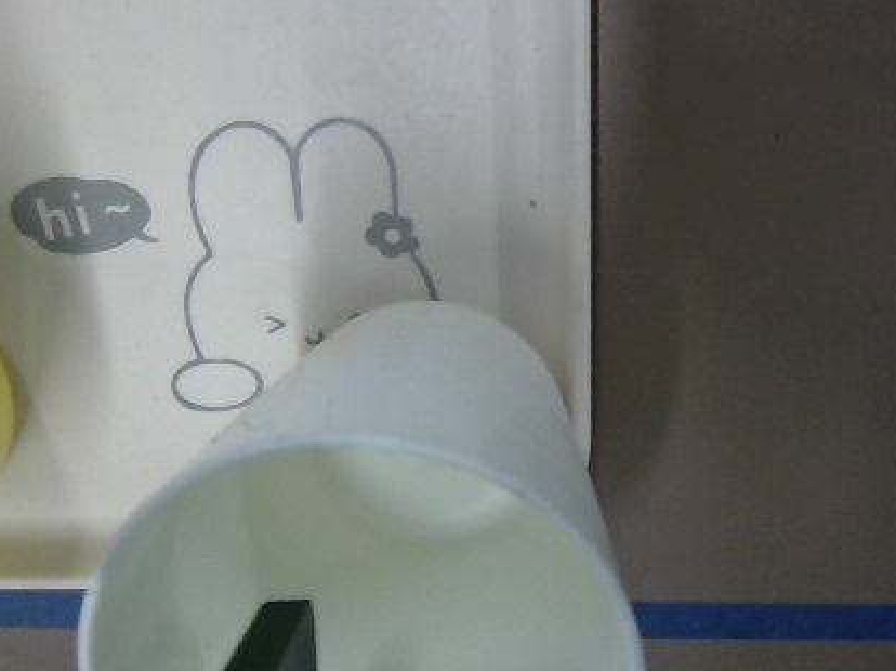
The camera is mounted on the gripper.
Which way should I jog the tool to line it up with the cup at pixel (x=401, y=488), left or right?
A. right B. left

B. left

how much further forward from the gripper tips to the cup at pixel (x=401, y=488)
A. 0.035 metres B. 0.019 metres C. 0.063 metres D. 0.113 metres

C. 0.063 metres

